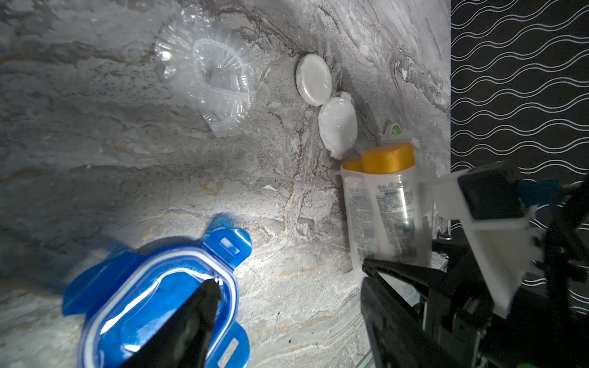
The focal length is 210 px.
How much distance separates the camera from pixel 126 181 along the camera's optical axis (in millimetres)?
119

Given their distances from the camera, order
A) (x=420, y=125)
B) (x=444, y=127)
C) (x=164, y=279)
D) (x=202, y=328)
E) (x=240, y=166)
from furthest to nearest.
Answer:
(x=444, y=127) → (x=420, y=125) → (x=240, y=166) → (x=164, y=279) → (x=202, y=328)

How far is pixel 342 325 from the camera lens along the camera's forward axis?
0.25 metres

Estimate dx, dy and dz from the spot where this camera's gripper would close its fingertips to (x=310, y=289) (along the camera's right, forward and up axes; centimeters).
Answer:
(2.2, 12.2, -6.3)

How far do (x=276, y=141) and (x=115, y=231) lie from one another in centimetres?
12.5

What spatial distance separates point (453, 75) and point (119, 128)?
0.75m

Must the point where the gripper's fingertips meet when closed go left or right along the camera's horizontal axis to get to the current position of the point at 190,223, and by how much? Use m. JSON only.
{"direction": "left", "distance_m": 0.068}

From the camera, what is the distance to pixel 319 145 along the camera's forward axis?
8.75 inches

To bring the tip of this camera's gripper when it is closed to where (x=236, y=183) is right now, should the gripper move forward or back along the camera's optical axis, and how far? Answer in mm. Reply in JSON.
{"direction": "forward", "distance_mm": 66}

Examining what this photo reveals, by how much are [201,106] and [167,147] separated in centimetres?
3.4

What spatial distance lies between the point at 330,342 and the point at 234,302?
0.15 metres

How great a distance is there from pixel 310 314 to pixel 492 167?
200mm

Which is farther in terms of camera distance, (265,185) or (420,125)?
(420,125)

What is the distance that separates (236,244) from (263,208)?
0.04 meters

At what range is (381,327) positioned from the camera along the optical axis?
8.5 cm

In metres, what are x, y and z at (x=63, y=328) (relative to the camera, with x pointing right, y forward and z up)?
(-0.114, 0.104, -0.073)

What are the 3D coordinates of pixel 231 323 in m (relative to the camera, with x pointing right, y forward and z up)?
(-0.044, 0.156, -0.106)

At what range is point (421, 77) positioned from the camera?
0.41 metres

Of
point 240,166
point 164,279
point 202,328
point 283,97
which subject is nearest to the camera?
point 202,328

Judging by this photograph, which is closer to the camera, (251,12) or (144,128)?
(144,128)

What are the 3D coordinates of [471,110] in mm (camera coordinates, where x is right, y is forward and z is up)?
(480, 544, 157)

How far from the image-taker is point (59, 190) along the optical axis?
0.10 metres

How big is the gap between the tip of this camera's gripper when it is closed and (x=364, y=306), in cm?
3.9

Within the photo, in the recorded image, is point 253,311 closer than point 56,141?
No

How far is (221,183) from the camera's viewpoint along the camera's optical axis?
15.4 cm

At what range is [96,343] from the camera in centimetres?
11.0

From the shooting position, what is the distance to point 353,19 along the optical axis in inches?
10.20
